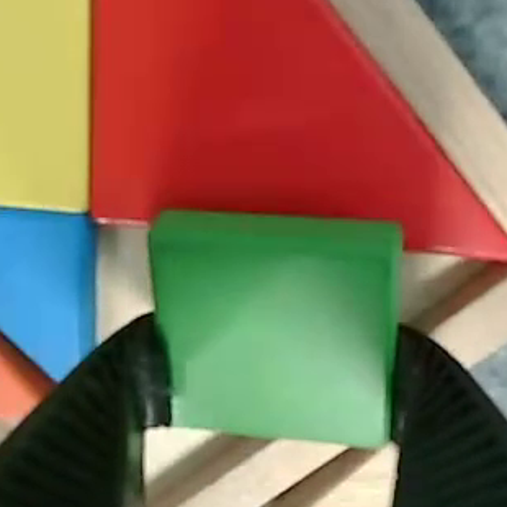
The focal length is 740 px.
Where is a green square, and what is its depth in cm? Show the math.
Position in the image: (275, 324)
Endpoints: (155, 322), (395, 336)
Span in pixels = √((395 − 155)² + (336 − 322)²) = 240 px
Physical span ≈ 3.6 cm
Distance = focal length × physical span / span in pixels = 740 × 3.6 / 240 = 11.1 cm
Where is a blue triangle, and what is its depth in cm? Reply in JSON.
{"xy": [2, 272], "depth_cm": 11.8}
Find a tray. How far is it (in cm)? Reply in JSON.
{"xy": [462, 125], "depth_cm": 11.2}
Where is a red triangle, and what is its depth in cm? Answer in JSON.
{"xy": [231, 58], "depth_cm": 10.7}
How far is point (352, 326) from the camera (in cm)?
10.6
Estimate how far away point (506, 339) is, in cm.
12.3
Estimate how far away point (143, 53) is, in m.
0.11
